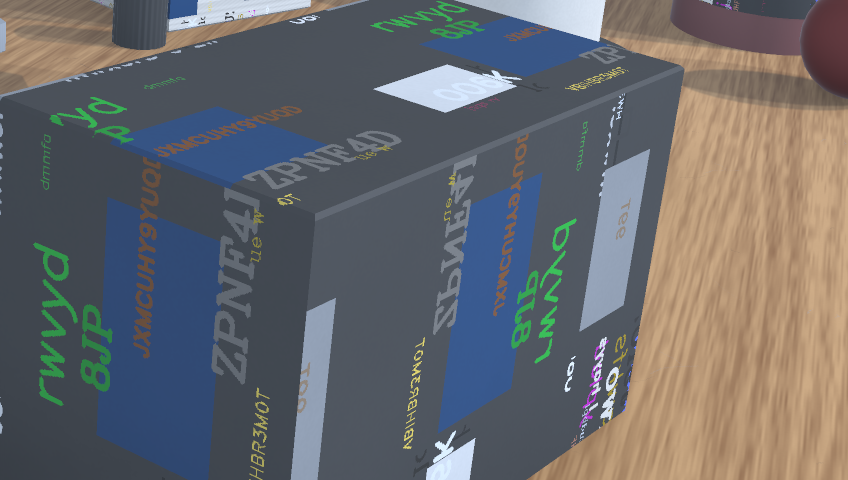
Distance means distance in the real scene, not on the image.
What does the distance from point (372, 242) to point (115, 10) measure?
350 millimetres

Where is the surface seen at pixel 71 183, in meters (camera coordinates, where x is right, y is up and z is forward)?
(-0.061, 0.010, 0.306)

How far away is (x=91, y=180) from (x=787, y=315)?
22.9 centimetres

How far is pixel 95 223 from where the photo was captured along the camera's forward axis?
0.306m

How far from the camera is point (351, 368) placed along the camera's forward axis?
0.300 m

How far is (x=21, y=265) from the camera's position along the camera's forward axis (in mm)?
319

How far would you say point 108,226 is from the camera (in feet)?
0.997

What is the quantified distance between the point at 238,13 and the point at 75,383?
1.192 feet

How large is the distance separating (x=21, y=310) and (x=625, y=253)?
5.14 inches

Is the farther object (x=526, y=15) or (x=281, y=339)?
(x=526, y=15)

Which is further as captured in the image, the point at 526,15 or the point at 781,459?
the point at 526,15

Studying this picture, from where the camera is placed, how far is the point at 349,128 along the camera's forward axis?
12.46 inches

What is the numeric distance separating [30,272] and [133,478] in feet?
0.135

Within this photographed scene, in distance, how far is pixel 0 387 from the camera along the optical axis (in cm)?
33.2

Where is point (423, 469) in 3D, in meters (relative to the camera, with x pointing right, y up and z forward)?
(0.000, -0.043, 0.334)

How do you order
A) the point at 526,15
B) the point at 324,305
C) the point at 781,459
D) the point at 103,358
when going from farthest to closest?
the point at 526,15, the point at 781,459, the point at 103,358, the point at 324,305

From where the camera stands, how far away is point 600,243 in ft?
1.212

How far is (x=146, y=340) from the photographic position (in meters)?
0.306

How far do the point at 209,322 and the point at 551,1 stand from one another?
237mm

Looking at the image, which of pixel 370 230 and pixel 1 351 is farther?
pixel 1 351

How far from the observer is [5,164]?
31.5cm

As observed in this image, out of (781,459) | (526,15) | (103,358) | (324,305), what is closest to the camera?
(324,305)

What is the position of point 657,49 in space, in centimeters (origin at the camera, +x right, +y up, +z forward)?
(9.1, 7.4, 69.5)
